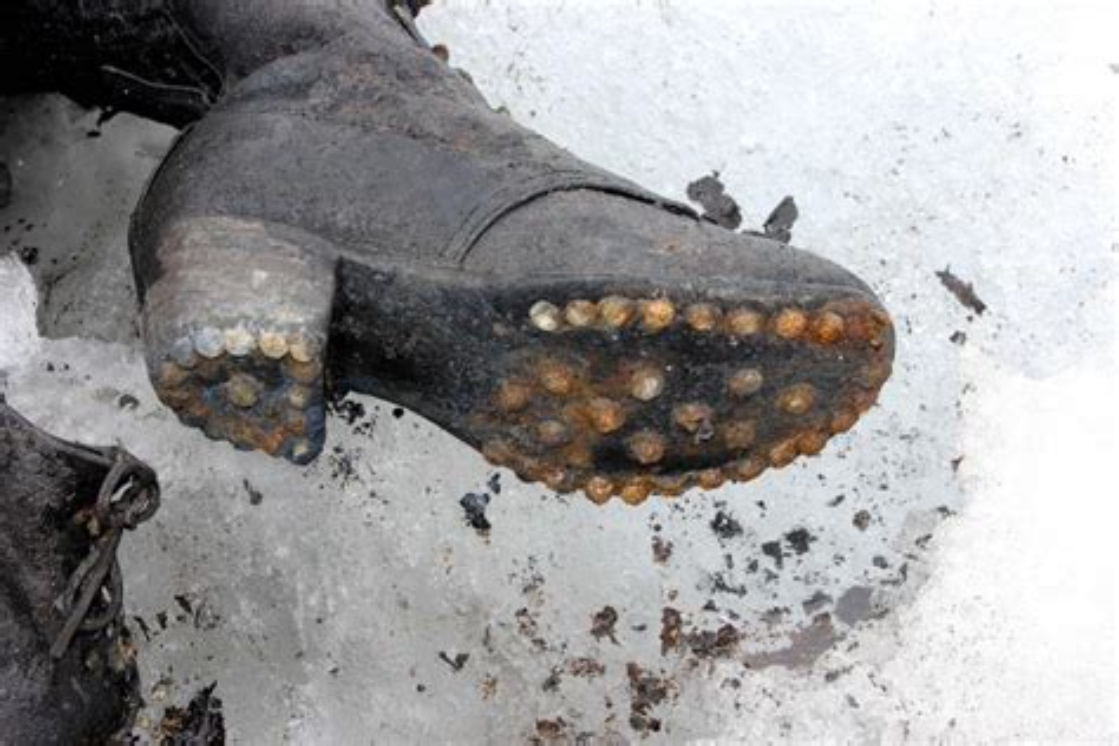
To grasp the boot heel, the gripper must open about 0.063 metres.
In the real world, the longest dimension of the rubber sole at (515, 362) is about 0.244 metres.
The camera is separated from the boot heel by 0.763 metres.
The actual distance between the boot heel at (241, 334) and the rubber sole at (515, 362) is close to 0.091 metres.
